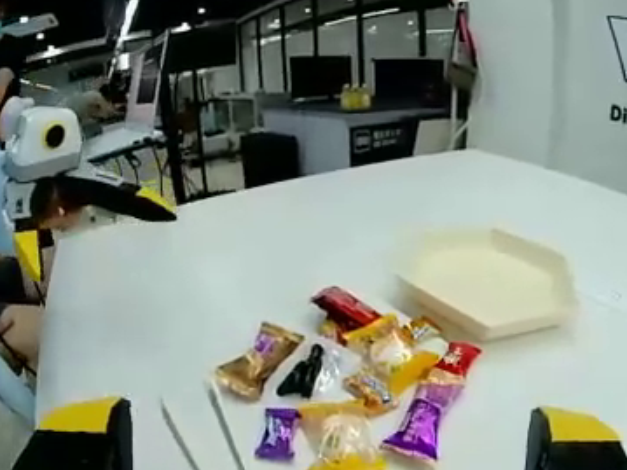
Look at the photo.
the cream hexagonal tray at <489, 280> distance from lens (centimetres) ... 40.4
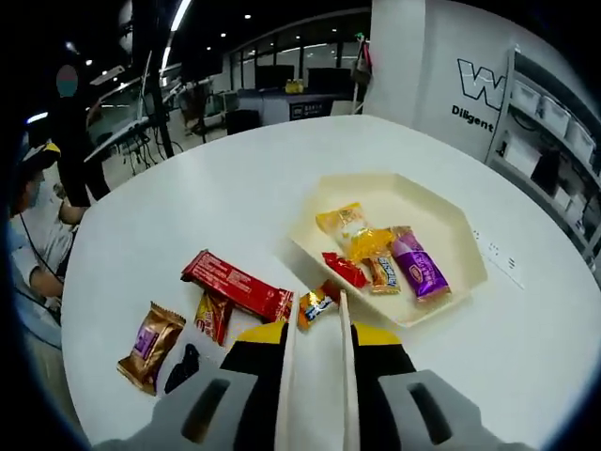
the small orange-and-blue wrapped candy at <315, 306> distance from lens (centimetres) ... 14.5
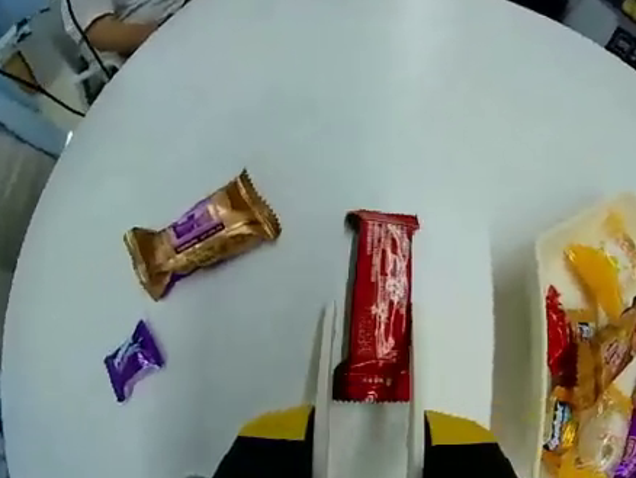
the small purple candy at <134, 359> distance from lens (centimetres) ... 13.2
